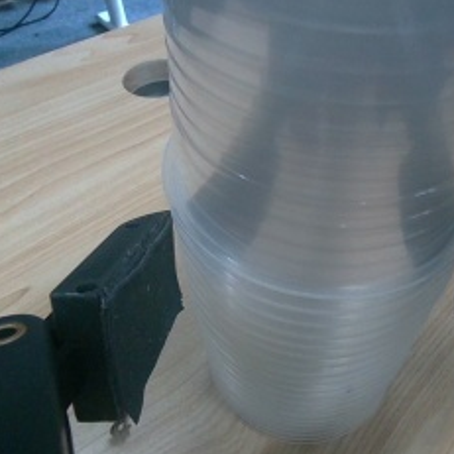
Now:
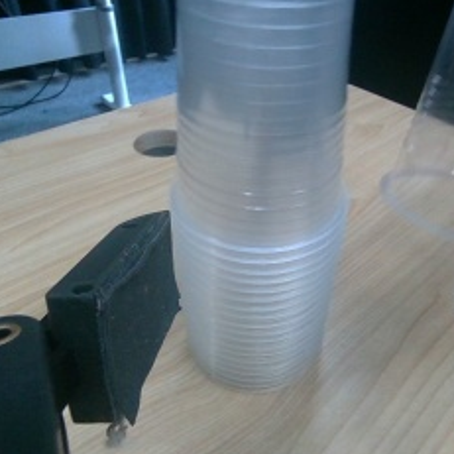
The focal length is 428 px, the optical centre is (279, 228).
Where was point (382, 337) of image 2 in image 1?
out of view
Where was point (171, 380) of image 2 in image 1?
[188, 427]
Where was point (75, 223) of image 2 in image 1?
[53, 194]
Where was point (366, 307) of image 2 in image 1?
[441, 307]
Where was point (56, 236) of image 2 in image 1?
[29, 215]
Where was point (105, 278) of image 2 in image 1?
on the gripper
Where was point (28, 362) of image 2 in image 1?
on the gripper
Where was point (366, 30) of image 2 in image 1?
out of view
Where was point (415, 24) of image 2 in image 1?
out of view
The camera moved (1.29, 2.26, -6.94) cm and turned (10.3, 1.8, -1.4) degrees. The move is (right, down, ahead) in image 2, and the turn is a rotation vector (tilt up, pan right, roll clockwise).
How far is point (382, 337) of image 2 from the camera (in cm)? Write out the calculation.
Same point in image 1: out of view, so can't triangulate
Depth ≈ 23.1 cm
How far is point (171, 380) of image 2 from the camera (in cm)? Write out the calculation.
Same point in image 1: (188, 427)
Lens distortion: small
Without the rotation = (188, 427) rotated by (-10.3, -1.8, 1.4) degrees = (156, 530)
Parallax in y = 530 − 380 = 150 px
Pixels from centre = 530 − 228 = 302 px
Depth = (focal length × move down − pixels from centre × move ahead) / parallax = (428 × 2.26 − 302 × (-6.94)) / 150 = (967.28 − (-2095.88)) / 150 = 3063.16 / 150 = 20.4 cm
